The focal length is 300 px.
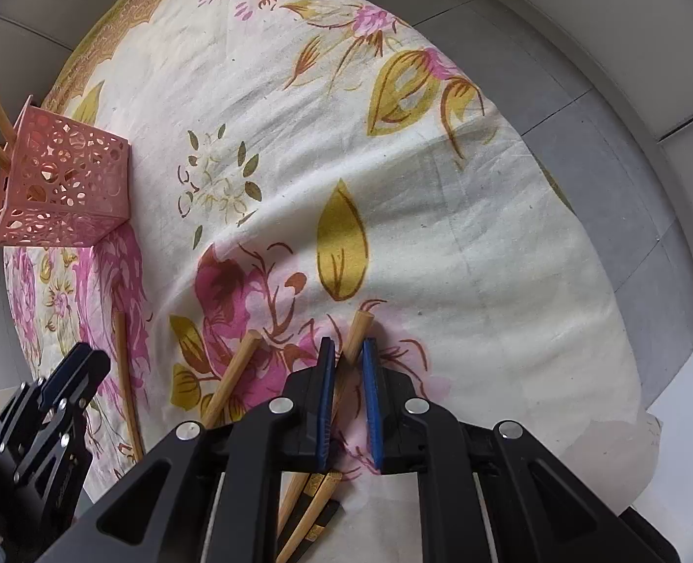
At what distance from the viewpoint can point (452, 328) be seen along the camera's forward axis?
11.9cm

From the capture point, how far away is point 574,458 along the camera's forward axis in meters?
0.101

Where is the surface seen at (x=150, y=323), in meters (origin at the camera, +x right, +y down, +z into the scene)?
(-0.126, 0.028, 0.164)

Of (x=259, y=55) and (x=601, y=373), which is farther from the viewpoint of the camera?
(x=259, y=55)

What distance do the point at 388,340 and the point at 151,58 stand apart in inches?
11.51

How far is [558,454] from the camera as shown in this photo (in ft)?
0.342

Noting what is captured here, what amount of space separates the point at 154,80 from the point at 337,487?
31.0 centimetres

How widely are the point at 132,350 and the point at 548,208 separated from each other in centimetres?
25.9

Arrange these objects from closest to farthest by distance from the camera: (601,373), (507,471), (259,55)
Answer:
1. (507,471)
2. (601,373)
3. (259,55)

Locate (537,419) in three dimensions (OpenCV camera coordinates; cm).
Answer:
(8.7, 6.4, 10.8)

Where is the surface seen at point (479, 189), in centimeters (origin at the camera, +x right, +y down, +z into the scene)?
(5.6, -3.8, 11.4)

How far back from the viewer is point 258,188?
0.141 metres

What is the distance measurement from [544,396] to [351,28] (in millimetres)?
213

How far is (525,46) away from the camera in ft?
1.180

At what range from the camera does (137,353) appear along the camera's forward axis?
0.170 m

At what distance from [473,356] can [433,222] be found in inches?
2.31

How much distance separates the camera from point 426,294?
0.121 meters

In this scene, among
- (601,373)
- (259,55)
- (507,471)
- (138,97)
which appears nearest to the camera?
(507,471)

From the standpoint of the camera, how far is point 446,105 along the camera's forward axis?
11.5 centimetres

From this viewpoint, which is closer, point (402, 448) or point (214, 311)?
point (402, 448)

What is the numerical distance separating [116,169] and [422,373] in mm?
231

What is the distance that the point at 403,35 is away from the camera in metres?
0.119

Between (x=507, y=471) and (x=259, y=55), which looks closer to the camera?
(x=507, y=471)
